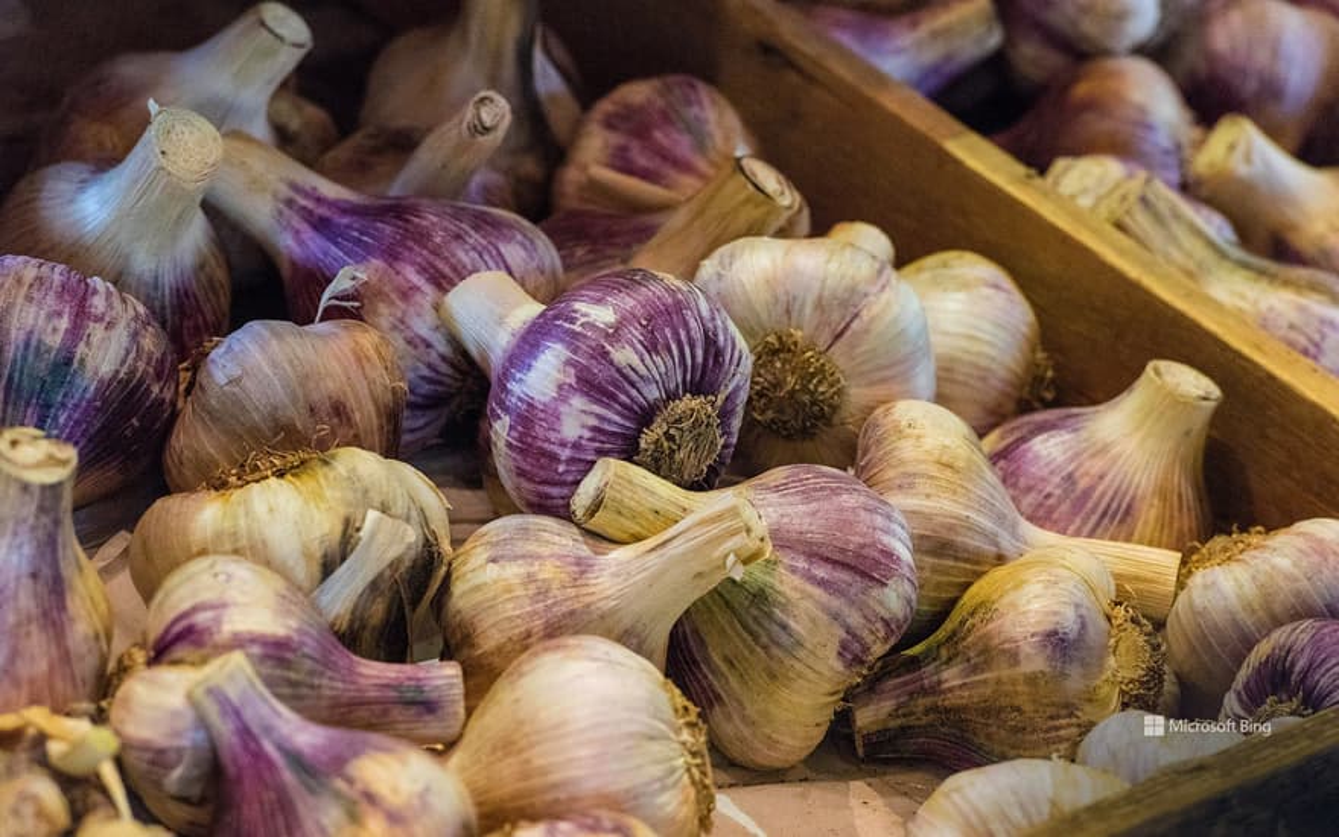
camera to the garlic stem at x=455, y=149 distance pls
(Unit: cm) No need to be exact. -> Roughly 55cm.
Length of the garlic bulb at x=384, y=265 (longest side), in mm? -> Roughly 86mm.
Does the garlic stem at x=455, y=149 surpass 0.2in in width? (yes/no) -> Yes.
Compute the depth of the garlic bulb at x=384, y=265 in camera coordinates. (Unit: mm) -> Roughly 513mm.
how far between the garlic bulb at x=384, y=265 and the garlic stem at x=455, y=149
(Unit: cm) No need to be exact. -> Roughly 5cm.
